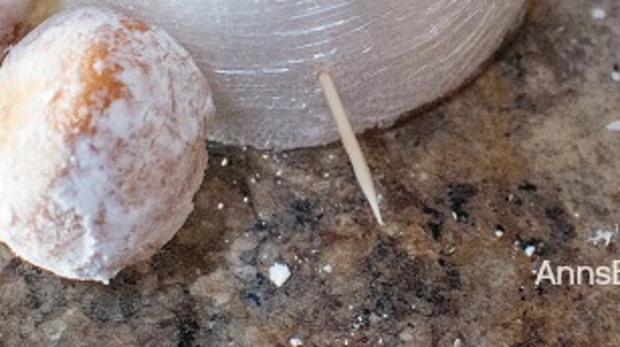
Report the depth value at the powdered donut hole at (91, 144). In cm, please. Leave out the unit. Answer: 31.5
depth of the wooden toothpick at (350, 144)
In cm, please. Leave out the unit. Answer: 34.2
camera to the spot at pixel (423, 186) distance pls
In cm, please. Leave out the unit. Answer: 35.4
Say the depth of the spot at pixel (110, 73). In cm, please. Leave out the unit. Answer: 31.9
